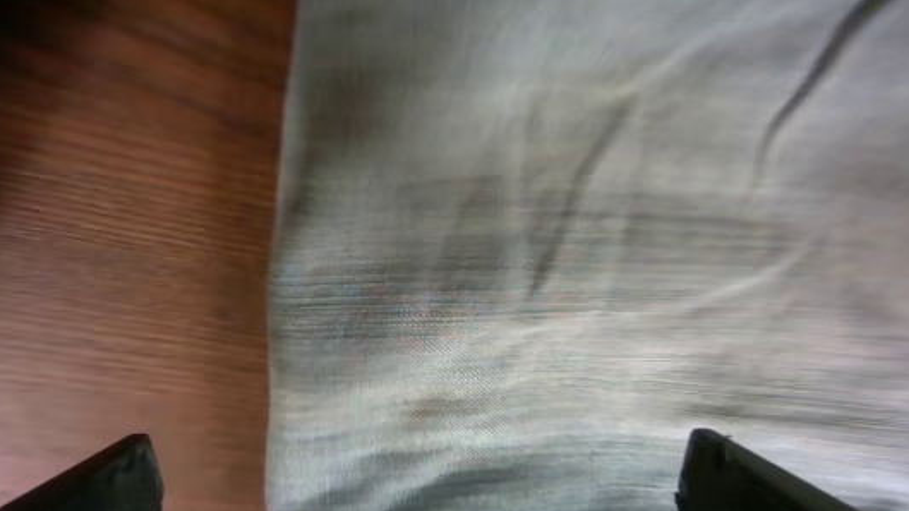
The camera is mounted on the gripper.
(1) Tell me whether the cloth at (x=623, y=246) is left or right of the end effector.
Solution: Right
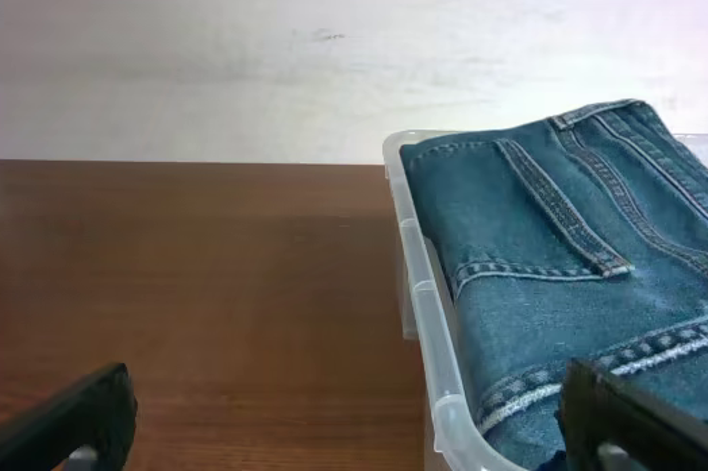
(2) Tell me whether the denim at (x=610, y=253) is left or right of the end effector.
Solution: Right
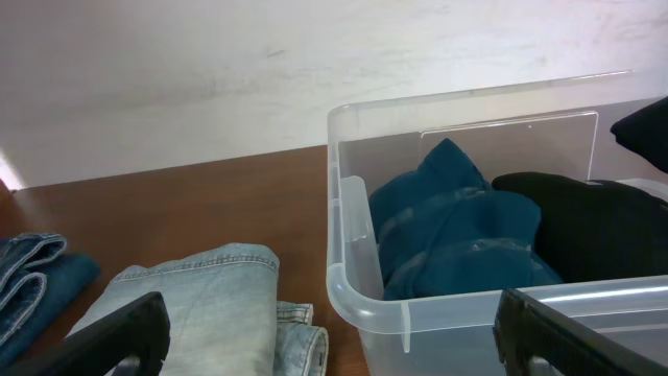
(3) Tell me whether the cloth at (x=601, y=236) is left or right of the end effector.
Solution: Right
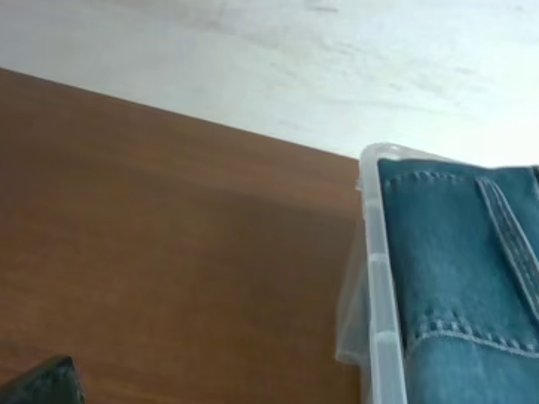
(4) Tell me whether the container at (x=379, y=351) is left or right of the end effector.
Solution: Right
